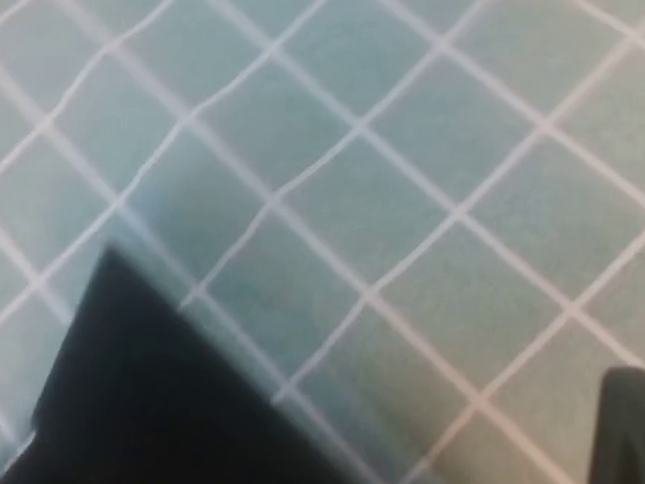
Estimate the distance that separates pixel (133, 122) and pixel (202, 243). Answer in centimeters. 6.1 cm
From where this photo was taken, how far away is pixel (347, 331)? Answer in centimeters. 30.0 cm
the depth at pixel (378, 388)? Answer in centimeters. 29.0 cm
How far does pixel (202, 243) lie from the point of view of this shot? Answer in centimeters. 32.2 cm
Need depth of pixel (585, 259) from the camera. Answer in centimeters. 29.1 cm
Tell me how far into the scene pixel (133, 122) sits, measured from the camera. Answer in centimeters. 34.7 cm
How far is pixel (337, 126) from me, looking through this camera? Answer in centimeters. 32.8 cm
